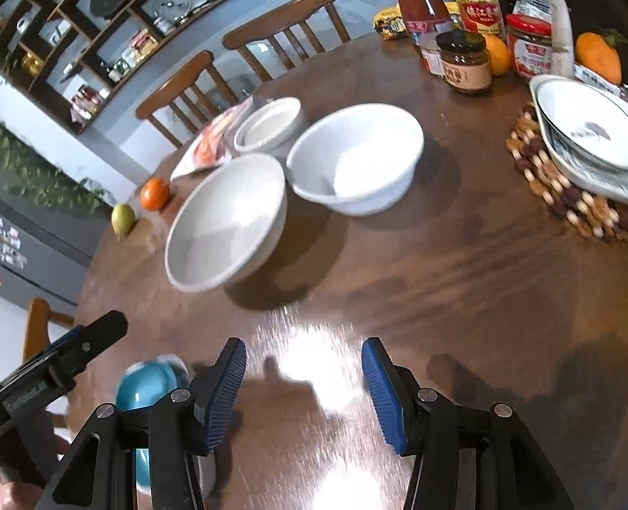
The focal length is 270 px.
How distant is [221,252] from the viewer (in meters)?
0.271

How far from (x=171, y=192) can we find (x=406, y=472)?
1.745 feet

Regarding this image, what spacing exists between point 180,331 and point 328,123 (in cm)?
26.6

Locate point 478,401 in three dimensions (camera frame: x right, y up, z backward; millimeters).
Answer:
(101, -86, -124)

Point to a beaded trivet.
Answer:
(570,197)

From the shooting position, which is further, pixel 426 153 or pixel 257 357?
pixel 426 153

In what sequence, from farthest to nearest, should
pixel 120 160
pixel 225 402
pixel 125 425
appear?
pixel 120 160 > pixel 225 402 > pixel 125 425

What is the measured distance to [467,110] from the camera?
0.760 feet

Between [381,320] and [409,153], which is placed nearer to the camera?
[381,320]

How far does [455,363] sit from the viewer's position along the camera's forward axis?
14.3 centimetres

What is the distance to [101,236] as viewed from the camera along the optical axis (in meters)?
1.149

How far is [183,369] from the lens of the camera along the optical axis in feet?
0.670

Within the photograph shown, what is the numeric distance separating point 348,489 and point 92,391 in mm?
468

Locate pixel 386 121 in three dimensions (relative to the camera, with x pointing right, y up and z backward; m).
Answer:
(0.066, 0.121, -0.217)

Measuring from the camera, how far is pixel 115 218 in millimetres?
449

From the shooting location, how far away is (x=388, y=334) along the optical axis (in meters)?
0.172

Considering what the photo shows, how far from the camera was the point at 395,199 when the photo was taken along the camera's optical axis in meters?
0.205

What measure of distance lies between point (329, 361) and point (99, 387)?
41.6 cm
